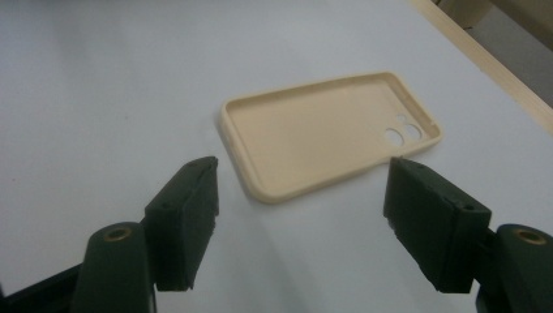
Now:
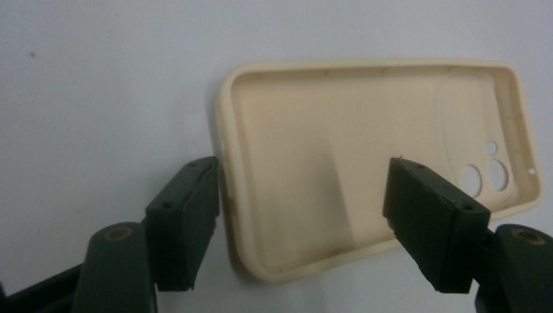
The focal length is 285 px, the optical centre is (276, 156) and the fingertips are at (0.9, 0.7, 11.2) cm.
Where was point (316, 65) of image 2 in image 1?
[269, 91]
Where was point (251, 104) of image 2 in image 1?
[240, 122]
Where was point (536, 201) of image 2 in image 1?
[440, 136]
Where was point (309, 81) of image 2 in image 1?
[269, 103]
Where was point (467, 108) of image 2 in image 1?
[374, 99]
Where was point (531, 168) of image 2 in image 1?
[431, 122]
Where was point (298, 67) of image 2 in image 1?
[259, 94]
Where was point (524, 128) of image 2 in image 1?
[415, 99]
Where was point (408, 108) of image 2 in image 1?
[335, 106]
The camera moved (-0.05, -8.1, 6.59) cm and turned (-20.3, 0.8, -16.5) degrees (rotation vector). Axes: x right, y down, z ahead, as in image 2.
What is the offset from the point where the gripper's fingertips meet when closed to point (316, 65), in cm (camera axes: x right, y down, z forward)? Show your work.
Same point in image 1: (269, 91)
Lens distortion: small
Without the rotation = (269, 91) rotated by (20.3, -0.8, 16.5) degrees = (302, -28)
Shift in y = -28 - 65 = -93 px
Pixels from centre = -28 - 156 = -184 px
Depth = (focal length · move down - pixels from centre · move ahead) / shift = (285 · (-8.1) - (-184) · 6.59) / (-93) = (-2308.5 - (-1212.56)) / (-93) = -1095.94 / (-93) = 11.8 cm
Right of the camera = (x - centre x) · depth / focal length = (316 - 276) · 11.8 / 285 = 1.7 cm
Down from the camera = (y - centre y) · depth / focal length = (65 - 156) · 11.8 / 285 = -3.8 cm
Offset = (right, down, depth) - fingertips = (1.7, -3.8, 11.8) - (0.9, 0.7, 11.2) = (0.8, -4.5, 0.6) cm
Between the fingers? no
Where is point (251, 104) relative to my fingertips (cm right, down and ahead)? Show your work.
Same point in image 1: (240, 122)
Lens distortion: small
Without the rotation = (240, 122) rotated by (20.3, -0.8, 16.5) degrees = (260, 0)
Shift in y = 0 - 104 = -104 px
Pixels from centre = 0 - 156 = -156 px
Depth = (focal length · move down - pixels from centre · move ahead) / shift = (285 · (-8.1) - (-156) · 6.59) / (-104) = (-2308.5 - (-1028.04)) / (-104) = -1280.46 / (-104) = 12.3 cm
Right of the camera = (x - centre x) · depth / focal length = (251 - 276) · 12.3 / 285 = -1.1 cm
Down from the camera = (y - centre y) · depth / focal length = (104 - 156) · 12.3 / 285 = -2.2 cm
Offset = (right, down, depth) - fingertips = (-1.1, -2.2, 12.3) - (0.9, 0.7, 11.2) = (-2.0, -2.9, 1.1) cm
Between the fingers? no
